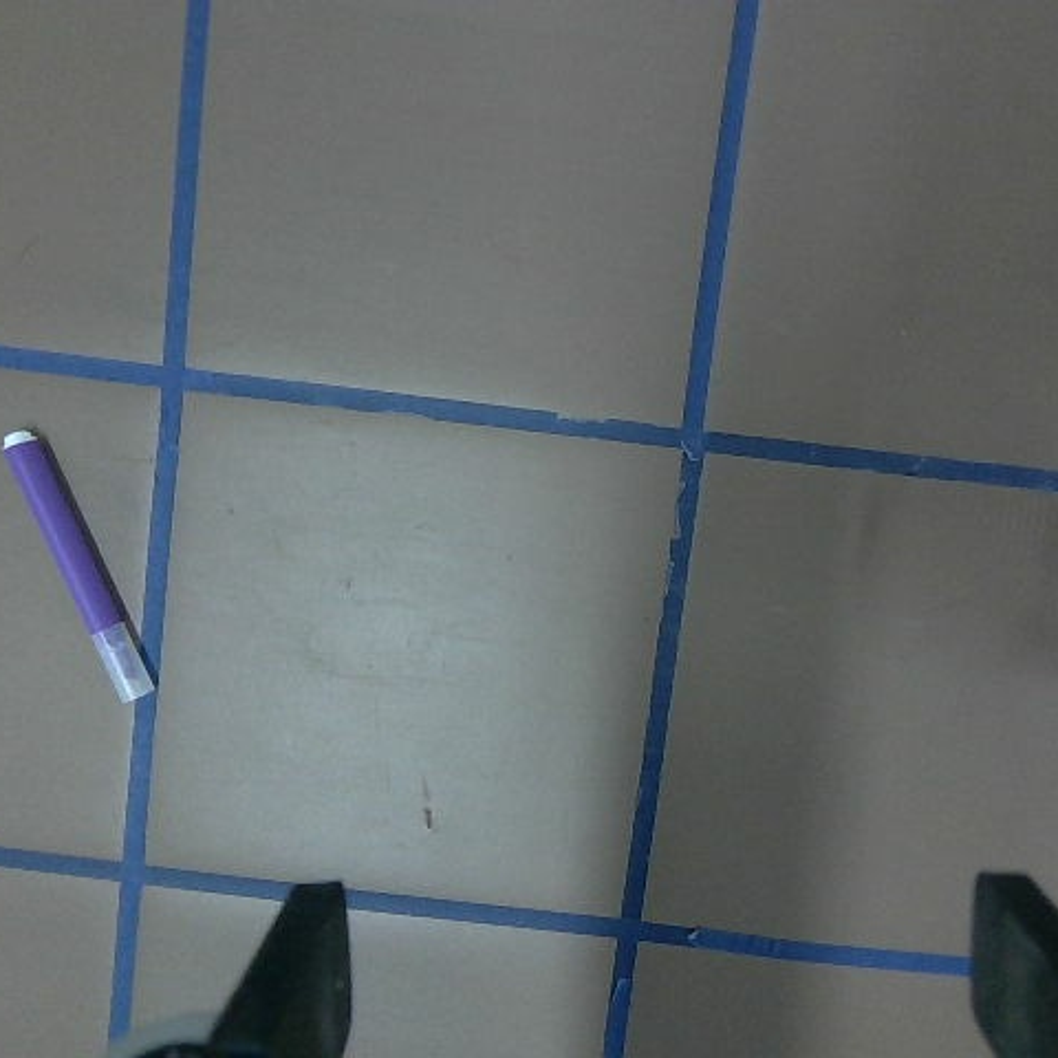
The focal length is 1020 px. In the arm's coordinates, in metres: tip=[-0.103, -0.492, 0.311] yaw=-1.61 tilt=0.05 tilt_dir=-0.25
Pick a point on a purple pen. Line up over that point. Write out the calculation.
Purple pen: at (27, 452)
Where the gripper would land: (599, 612)
Offset right in the image ≈ -0.259 m
Offset up in the image ≈ 0.080 m
Image right, in the arm's axes = (cos(yaw), sin(yaw)) = (cos(-1.61), sin(-1.61)) = (-0.039, -0.999)
Image up, in the arm's axes = (-sin(yaw), cos(yaw)) = (0.999, -0.039)
Move = offset right × image right + offset up × image up = -0.259 × (-0.039, -0.999) + 0.080 × (0.999, -0.039) = (0.090, 0.256) m
New position = tip + move = (-0.103, -0.492) + (0.090, 0.256) = (-0.013, -0.236) m
Length of the move = √(0.090² + 0.256²) = 0.271 m
Lined up already (within 0.02 m)? 0.271 ≥ 0.02, so no
